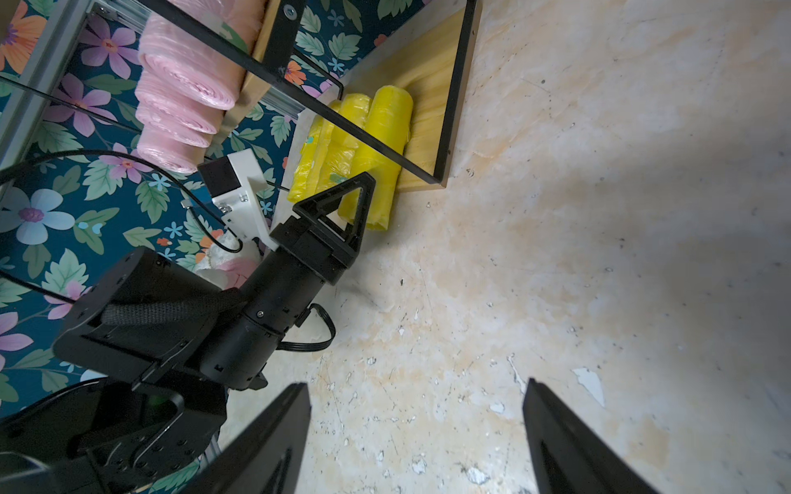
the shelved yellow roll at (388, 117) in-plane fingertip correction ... 2.4 centimetres to the left / 6.6 centimetres up
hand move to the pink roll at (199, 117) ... 16.5 centimetres to the left / 7.2 centimetres up / 16.7 centimetres forward
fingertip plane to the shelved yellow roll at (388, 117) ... 25.6 centimetres
